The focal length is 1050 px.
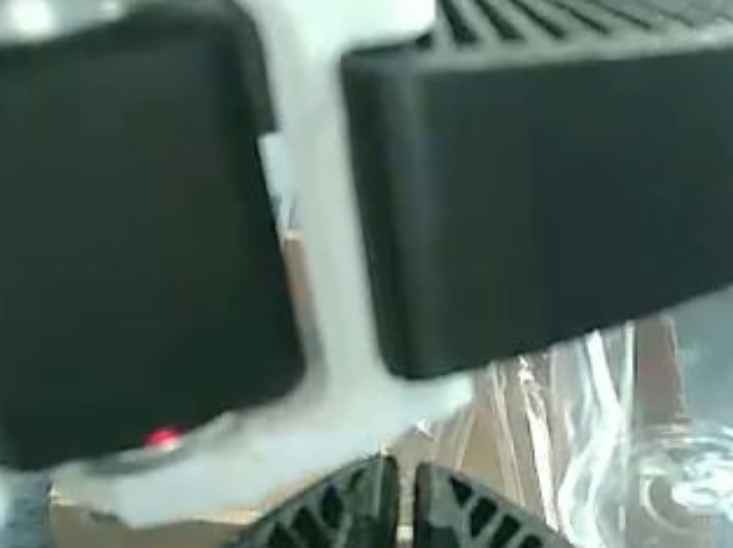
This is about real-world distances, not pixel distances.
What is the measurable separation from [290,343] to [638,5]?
0.119ft

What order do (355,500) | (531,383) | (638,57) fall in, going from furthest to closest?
1. (531,383)
2. (355,500)
3. (638,57)

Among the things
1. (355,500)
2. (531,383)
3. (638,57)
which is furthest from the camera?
(531,383)

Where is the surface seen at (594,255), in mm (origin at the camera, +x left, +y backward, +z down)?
(-16, -71, -1)

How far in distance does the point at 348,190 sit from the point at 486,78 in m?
0.012

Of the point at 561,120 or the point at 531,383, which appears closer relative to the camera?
the point at 561,120

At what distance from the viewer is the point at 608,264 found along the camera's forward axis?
72 mm

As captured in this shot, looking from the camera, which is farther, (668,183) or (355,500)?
(355,500)

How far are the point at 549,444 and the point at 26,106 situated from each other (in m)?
0.239

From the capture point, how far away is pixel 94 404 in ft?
0.257

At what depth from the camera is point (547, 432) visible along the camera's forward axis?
290mm

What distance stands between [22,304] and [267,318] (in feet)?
0.054

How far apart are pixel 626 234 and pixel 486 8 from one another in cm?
2.0

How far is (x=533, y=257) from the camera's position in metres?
0.071

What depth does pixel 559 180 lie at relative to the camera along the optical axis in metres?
0.068

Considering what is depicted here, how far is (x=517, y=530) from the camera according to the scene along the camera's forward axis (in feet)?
0.365

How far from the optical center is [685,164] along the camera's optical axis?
70 millimetres

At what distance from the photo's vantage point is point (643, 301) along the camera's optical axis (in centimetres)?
7.4

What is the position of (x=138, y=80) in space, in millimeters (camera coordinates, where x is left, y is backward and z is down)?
(14, -68, -12)

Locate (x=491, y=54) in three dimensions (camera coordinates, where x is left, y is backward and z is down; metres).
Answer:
(-0.008, -0.066, -0.014)

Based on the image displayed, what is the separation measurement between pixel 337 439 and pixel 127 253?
0.021 metres

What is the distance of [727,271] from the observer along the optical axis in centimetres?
7.4

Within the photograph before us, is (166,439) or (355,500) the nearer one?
(166,439)
